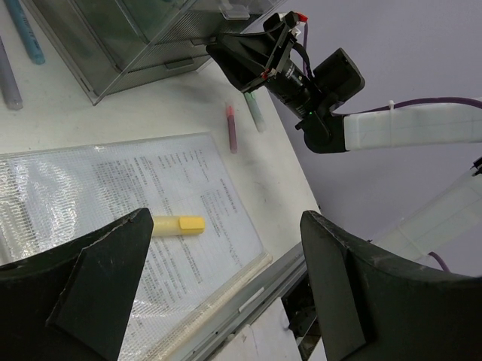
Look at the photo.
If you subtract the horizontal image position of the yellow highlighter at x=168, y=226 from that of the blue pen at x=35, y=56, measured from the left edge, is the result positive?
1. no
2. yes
1
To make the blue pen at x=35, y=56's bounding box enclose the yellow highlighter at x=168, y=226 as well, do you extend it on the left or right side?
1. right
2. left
1
